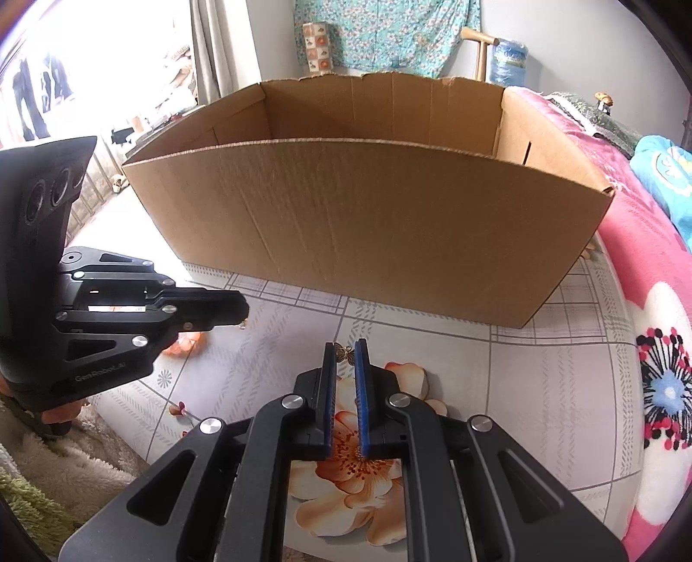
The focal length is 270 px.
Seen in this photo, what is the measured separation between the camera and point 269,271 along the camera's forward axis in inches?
7.32

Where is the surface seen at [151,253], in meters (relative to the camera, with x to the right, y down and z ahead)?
(-0.216, -0.037, 0.241)

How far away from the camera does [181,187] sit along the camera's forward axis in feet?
0.441

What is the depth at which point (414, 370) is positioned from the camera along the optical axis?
148 mm

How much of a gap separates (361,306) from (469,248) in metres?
0.086

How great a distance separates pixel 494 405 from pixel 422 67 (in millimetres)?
2106

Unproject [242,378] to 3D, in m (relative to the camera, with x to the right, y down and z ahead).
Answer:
(-0.065, 0.059, 0.155)

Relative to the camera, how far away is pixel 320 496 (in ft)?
0.356

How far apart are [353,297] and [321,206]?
80 millimetres

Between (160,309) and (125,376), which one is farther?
(160,309)

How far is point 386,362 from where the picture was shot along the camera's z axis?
0.154 m

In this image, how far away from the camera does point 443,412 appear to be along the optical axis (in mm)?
130

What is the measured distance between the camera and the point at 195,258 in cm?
20.9

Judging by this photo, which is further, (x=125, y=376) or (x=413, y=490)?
(x=125, y=376)

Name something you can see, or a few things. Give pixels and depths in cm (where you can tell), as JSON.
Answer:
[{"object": "small golden butterfly charm", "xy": [345, 355], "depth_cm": 15.9}, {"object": "pink blanket", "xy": [640, 242]}, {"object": "big open cardboard box", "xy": [372, 225], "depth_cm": 12.0}, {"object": "flowered bedspread", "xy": [498, 381], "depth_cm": 13.5}]

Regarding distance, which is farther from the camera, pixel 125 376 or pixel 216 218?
pixel 216 218

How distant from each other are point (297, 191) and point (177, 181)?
85 mm

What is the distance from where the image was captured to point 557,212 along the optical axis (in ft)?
0.257
